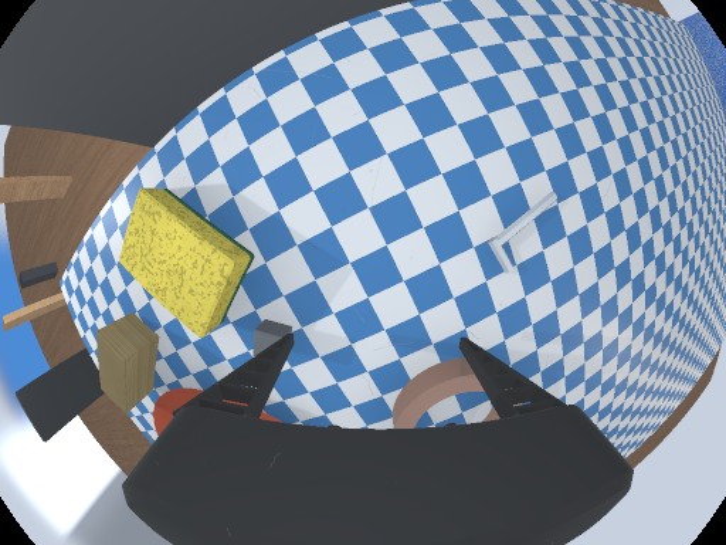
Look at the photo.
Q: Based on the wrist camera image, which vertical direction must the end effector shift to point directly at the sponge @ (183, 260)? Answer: up
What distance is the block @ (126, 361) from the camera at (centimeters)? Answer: 15.1 cm
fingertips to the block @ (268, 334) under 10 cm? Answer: yes
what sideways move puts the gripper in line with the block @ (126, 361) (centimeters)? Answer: left: 20.7 cm
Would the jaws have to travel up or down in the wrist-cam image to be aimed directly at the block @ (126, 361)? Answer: down
